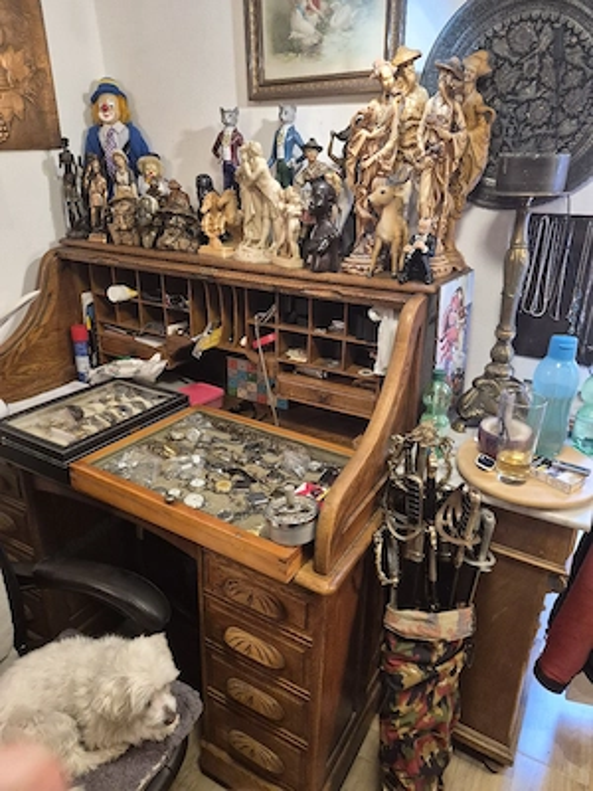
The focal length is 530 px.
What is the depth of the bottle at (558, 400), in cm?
126.6
